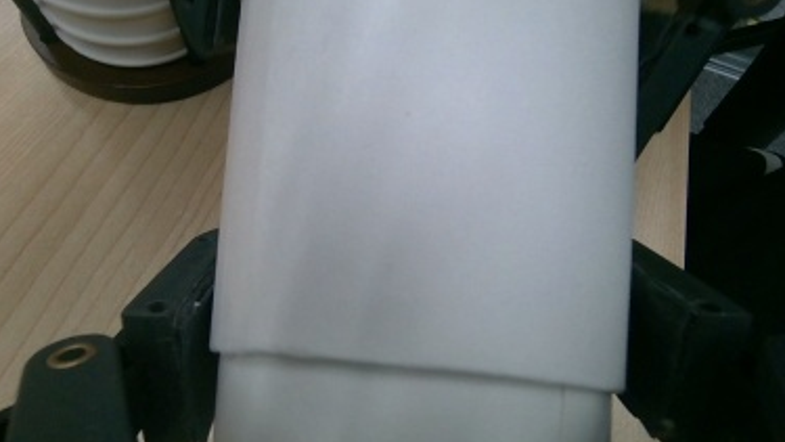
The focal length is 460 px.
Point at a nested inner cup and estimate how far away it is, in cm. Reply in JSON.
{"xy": [407, 426], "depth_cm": 5.9}
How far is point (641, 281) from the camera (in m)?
0.07
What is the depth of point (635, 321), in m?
0.07
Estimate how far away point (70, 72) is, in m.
0.19
